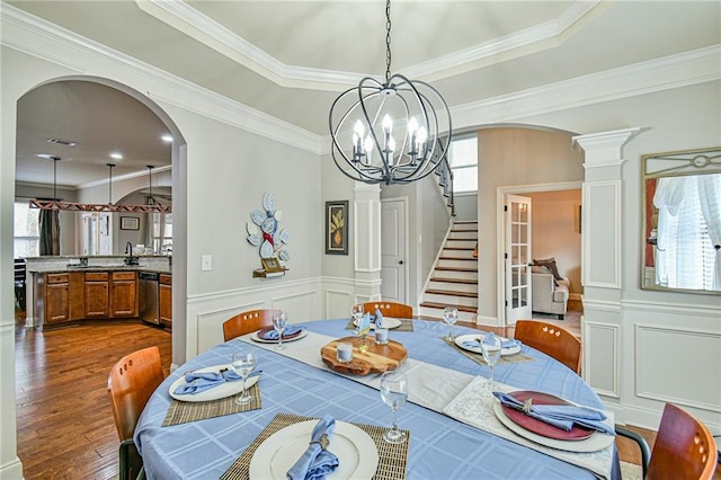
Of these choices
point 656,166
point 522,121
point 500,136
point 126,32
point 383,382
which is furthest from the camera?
point 500,136

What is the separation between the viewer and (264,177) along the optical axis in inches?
134

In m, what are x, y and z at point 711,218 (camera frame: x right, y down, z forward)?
(2.30, -0.14, 2.22)

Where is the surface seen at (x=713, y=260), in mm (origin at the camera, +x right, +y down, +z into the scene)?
(2315, 137, 2225)

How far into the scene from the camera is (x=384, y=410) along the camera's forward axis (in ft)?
3.83

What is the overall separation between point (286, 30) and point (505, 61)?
1.49 meters

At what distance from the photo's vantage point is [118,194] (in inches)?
307

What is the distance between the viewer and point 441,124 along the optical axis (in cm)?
326

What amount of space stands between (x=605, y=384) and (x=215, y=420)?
278cm

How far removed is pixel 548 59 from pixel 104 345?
559 cm

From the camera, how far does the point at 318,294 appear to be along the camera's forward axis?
161 inches

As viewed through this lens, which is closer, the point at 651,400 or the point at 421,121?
the point at 651,400

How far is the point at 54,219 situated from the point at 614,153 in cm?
1110

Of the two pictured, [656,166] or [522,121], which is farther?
[522,121]

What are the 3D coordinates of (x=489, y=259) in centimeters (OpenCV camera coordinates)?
(200, 31, 526)

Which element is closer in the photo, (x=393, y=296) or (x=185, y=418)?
(x=185, y=418)

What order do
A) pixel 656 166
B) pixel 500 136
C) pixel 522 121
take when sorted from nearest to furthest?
1. pixel 656 166
2. pixel 522 121
3. pixel 500 136

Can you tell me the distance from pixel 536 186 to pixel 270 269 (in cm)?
395

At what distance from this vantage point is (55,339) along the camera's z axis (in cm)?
453

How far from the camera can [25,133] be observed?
14.5ft

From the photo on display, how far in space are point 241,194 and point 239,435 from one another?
249cm

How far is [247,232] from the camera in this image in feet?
10.6

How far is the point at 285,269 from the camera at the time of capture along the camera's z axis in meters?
3.56
